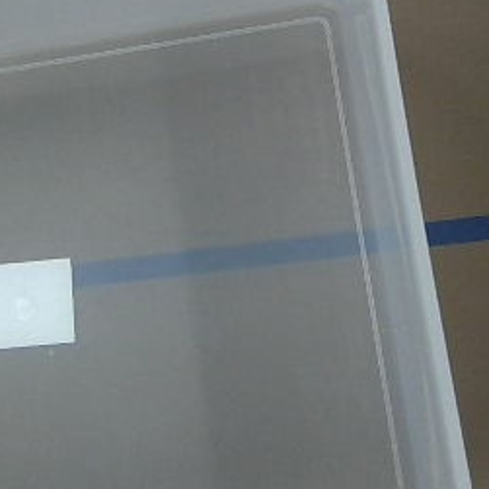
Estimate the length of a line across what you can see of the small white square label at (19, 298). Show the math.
Actual size ≈ 3.4 cm
Edge pixels: (17, 264), (24, 345)
Size in pixels = √((24 − 17)² + (345 − 264)²) = 81 px
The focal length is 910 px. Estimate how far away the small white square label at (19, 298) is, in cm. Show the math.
Depth = focal length × actual size / size in pixels = 910 × 3.4 / 81 = 38.2 cm
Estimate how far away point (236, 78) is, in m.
0.388
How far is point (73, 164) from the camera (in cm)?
39.0
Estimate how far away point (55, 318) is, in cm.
38.0
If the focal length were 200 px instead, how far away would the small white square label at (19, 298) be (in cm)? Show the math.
Depth = focal length × actual size / size in pixels = 200 × 3.4 / 81 = 8.4 cm
